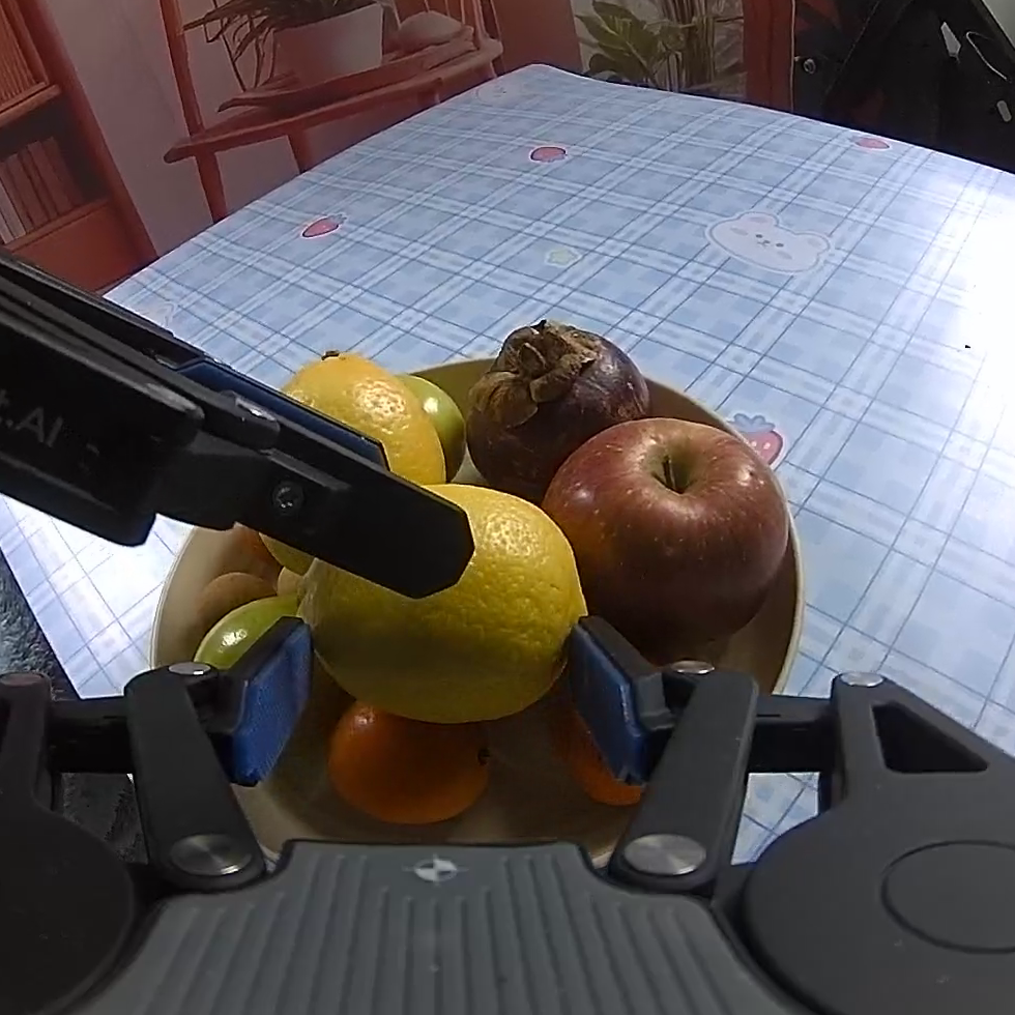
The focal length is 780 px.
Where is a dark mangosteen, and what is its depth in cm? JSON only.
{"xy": [561, 390], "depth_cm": 22.0}
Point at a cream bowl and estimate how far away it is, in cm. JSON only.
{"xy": [779, 650], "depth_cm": 17.8}
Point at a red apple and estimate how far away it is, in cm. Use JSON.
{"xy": [670, 525], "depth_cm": 17.4}
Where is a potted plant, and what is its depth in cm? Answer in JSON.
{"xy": [328, 17], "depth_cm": 86.8}
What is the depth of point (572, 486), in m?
0.194
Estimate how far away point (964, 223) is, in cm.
33.6
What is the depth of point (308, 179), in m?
0.568
